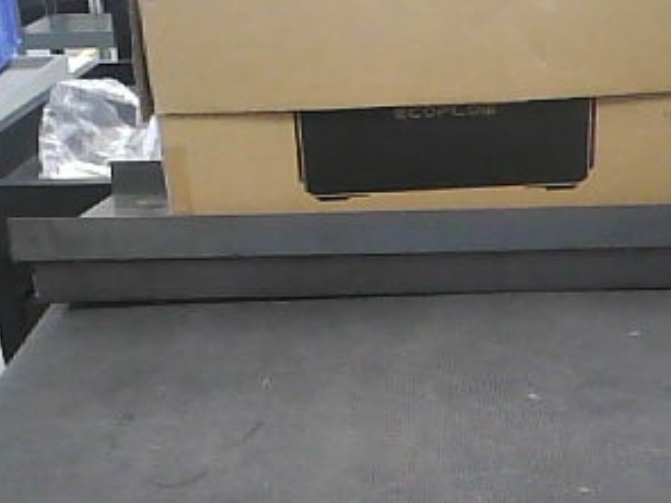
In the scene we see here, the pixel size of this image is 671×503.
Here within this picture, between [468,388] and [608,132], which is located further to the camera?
[608,132]

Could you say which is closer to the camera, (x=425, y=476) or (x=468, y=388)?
(x=425, y=476)

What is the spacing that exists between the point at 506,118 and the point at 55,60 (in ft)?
3.748

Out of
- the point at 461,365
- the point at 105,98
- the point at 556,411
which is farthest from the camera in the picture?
the point at 105,98

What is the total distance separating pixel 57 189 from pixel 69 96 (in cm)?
17.8

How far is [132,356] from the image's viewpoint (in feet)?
2.835

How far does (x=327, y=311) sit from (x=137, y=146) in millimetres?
540

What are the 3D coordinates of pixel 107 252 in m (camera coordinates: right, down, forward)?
(-0.184, 0.001, 0.921)

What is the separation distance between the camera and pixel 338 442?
730mm

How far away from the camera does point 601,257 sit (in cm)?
89.8

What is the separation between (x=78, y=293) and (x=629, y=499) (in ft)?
1.624

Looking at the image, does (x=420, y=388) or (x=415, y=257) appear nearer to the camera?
(x=420, y=388)

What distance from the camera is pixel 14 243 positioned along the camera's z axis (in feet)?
3.040

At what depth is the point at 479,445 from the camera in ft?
2.346

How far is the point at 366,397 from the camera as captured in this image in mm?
781

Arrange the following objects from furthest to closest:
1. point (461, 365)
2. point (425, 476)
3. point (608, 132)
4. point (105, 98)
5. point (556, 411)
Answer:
1. point (105, 98)
2. point (608, 132)
3. point (461, 365)
4. point (556, 411)
5. point (425, 476)

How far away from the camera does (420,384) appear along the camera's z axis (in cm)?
79.3

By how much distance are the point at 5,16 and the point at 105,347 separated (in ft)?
3.521

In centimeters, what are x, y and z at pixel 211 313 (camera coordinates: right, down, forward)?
(-10.1, 5.1, 92.2)

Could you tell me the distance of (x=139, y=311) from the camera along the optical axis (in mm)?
938

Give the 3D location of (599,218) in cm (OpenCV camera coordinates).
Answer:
(20.9, -2.6, 88.3)

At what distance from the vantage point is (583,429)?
72.4cm

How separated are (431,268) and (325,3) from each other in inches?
8.85
